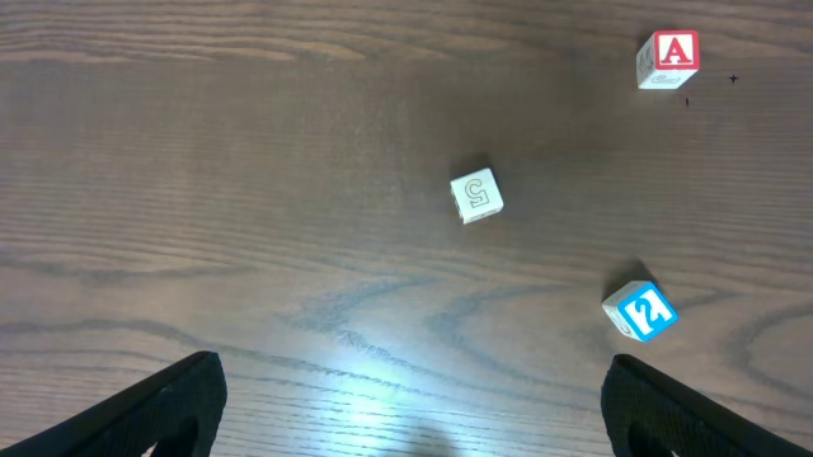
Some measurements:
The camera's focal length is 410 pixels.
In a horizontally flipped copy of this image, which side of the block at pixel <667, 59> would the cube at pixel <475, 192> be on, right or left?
right

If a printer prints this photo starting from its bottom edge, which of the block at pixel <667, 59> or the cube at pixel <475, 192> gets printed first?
the cube

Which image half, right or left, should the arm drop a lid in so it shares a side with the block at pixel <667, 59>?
right

